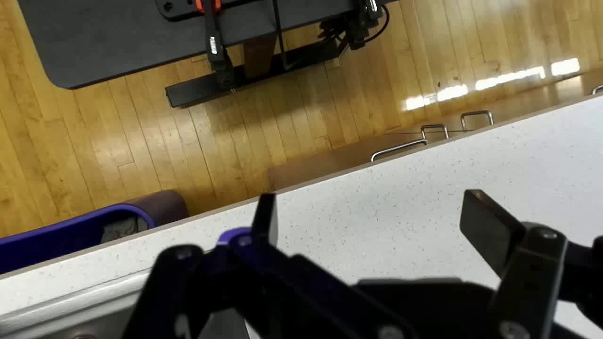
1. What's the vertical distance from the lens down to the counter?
It's 43.3 cm up.
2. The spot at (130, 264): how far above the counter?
It's 0.0 cm up.
